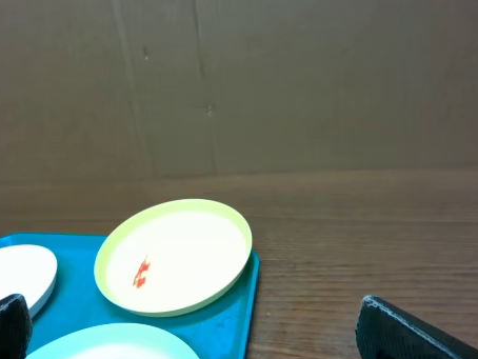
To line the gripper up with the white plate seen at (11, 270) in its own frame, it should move 24.2 cm to the left and 21.5 cm down.
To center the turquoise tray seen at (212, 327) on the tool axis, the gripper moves 1.8 cm to the right and 18.0 cm down.
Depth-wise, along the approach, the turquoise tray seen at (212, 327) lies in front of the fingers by 16.4 cm.
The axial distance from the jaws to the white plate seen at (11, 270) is 29.2 cm.
